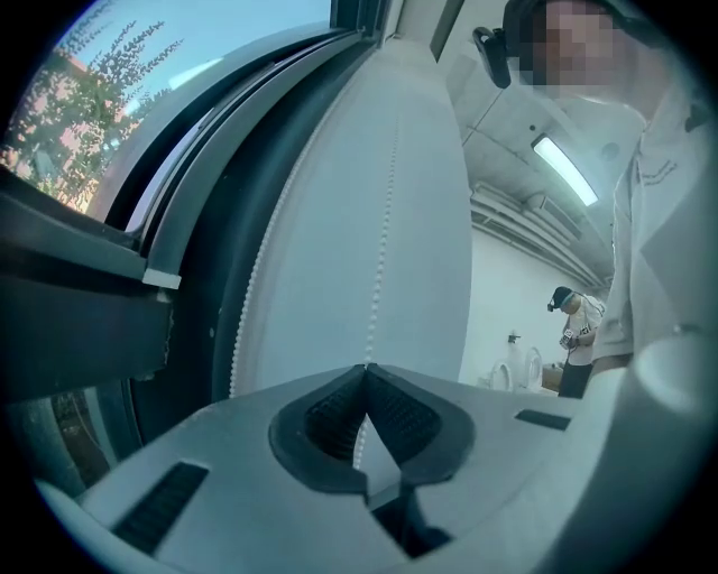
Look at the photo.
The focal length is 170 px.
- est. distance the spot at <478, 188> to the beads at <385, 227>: 210 cm
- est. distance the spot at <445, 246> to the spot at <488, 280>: 229 cm
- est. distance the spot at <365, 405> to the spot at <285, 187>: 21 cm
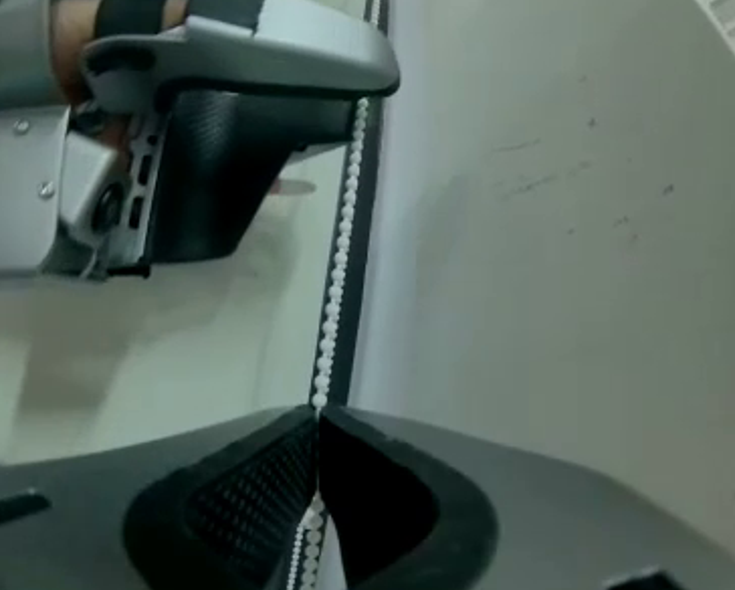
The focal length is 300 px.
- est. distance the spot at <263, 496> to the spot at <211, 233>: 11 cm
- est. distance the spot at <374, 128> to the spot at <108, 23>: 22 cm
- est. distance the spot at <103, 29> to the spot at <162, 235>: 9 cm
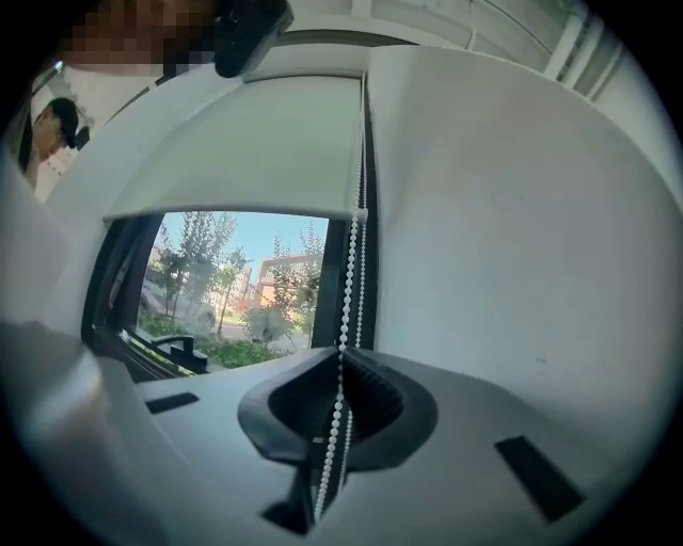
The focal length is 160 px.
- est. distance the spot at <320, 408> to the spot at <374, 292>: 15 cm
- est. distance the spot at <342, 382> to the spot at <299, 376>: 5 cm
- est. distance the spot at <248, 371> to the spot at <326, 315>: 17 cm
